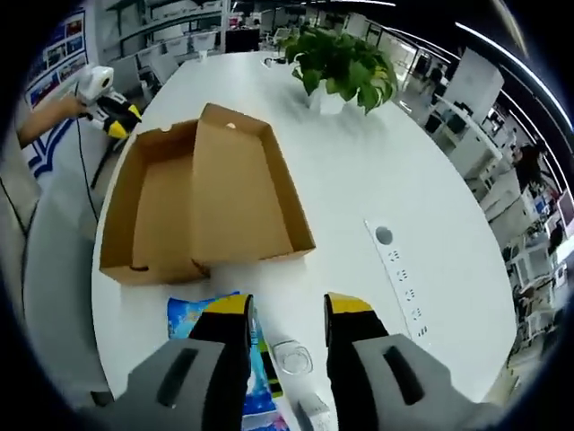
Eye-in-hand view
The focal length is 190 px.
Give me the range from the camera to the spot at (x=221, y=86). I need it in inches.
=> The spot at (x=221, y=86) appears at a camera distance of 24.5 in.
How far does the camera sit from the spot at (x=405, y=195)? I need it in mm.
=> The spot at (x=405, y=195) sits 398 mm from the camera.
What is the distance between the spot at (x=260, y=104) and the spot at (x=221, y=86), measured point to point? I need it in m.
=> The Euclidean distance from the spot at (x=260, y=104) to the spot at (x=221, y=86) measures 0.265 m.
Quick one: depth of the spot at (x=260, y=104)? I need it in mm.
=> The depth of the spot at (x=260, y=104) is 541 mm.
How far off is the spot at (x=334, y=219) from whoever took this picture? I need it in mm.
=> In this image, the depth of the spot at (x=334, y=219) is roughly 336 mm.
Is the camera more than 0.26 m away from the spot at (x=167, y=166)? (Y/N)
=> Y.
